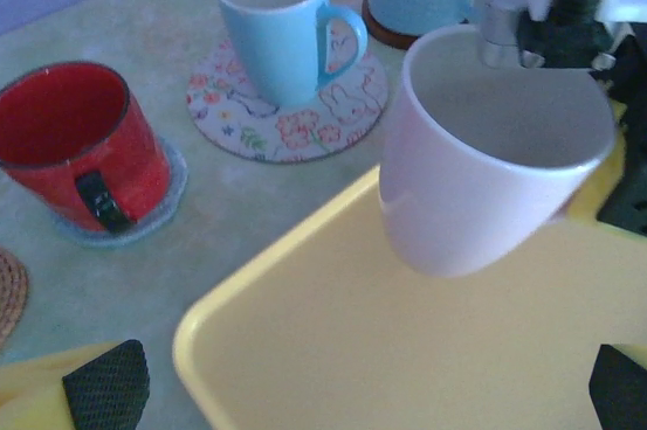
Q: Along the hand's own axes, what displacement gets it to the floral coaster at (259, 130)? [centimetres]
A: Left: 9.3 centimetres / down: 6.9 centimetres / forward: 29.3 centimetres.
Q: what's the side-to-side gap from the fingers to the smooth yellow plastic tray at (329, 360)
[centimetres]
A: Left: 2.3 centimetres.
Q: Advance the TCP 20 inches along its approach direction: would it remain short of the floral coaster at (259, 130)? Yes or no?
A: No.
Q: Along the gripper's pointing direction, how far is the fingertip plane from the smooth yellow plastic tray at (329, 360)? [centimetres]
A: Approximately 12.7 centimetres.
